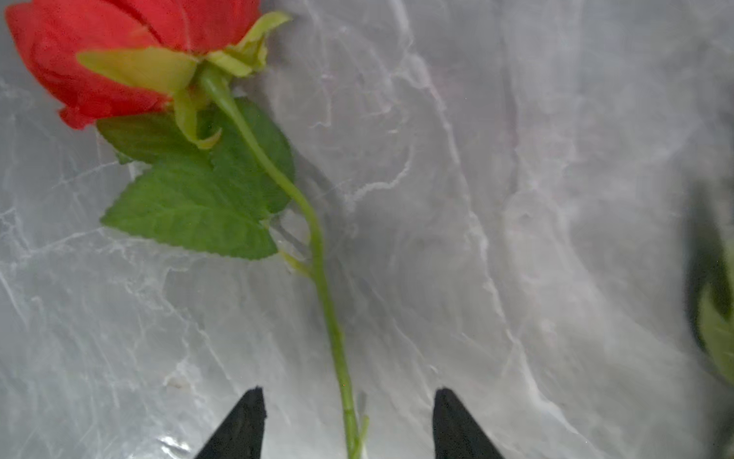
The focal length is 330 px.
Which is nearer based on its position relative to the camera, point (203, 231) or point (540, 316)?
point (203, 231)

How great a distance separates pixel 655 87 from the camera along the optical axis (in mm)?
176

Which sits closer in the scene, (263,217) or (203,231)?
(203,231)

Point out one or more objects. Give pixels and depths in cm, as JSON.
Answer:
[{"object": "red rose", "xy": [129, 22], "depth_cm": 8.8}]

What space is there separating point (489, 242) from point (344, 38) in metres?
0.110

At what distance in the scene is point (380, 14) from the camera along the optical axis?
0.153 metres

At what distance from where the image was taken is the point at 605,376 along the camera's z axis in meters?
0.152

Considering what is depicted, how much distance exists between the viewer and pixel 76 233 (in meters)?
0.121

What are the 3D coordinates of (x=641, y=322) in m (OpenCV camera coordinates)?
(0.126, 0.040, 0.158)

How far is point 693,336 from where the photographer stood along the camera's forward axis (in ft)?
0.532

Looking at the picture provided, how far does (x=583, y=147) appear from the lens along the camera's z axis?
0.538ft

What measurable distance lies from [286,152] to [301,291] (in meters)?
0.054

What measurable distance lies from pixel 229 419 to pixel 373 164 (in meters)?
0.103

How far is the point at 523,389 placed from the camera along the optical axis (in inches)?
5.72

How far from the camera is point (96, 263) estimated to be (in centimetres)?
12.1

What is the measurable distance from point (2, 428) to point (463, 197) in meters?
0.195

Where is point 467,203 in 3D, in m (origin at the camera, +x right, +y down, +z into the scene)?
(0.045, -0.011, 0.150)

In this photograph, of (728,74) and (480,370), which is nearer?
(480,370)
